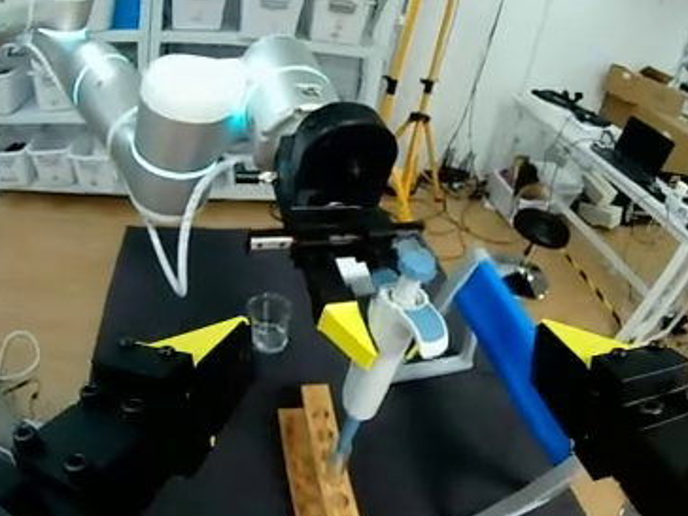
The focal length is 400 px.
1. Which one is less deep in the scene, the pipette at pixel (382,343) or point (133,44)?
the pipette at pixel (382,343)
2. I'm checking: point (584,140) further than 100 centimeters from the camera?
yes
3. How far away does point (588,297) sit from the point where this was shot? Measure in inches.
79.6 inches
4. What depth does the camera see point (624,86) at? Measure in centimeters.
234.3 centimeters
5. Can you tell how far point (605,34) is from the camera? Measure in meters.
2.309 meters
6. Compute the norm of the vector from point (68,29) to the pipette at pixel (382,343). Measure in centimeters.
62.8 centimeters
